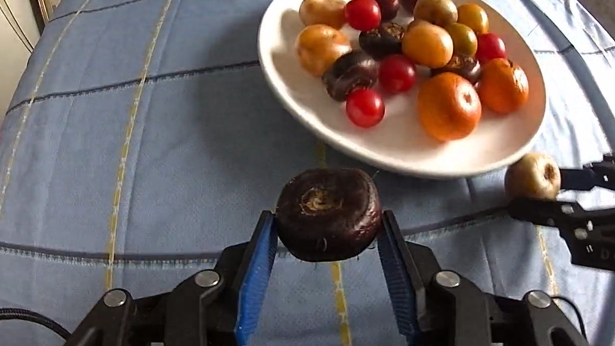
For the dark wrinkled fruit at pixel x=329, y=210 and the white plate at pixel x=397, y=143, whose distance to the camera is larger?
The white plate, by depth.
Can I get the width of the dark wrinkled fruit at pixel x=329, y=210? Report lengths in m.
It measures about 0.038m.
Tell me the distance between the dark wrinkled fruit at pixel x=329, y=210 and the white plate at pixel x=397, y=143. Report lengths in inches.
4.7in or so.
